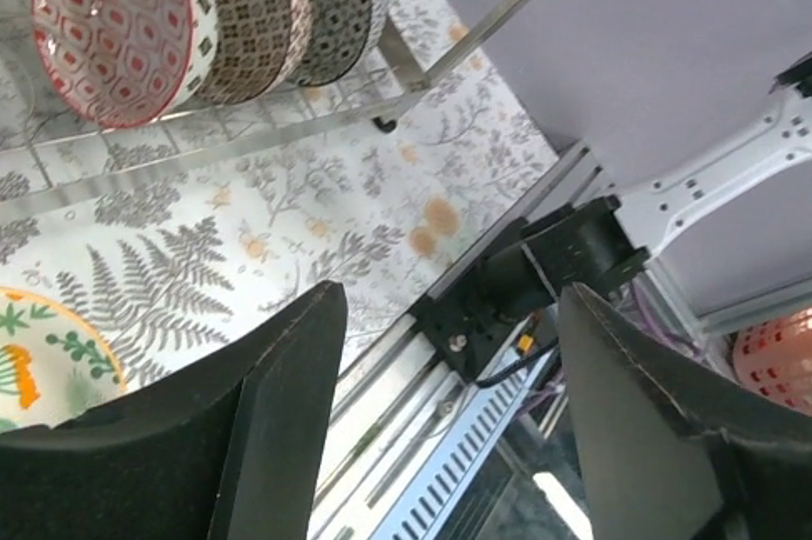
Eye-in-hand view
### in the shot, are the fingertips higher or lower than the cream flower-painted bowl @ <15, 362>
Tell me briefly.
In the shot, the fingertips appear higher than the cream flower-painted bowl @ <15, 362>.

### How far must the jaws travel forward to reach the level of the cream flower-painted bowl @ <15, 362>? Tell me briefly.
About 6.2cm.

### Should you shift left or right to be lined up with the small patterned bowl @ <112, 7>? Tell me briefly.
Looks like left.

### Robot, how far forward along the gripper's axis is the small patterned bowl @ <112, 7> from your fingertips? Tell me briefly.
25.6cm from the fingertips.

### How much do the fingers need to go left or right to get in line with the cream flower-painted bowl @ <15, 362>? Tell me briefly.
That's 21.2cm left.

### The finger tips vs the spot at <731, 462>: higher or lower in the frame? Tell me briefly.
The finger tips are higher in the frame.

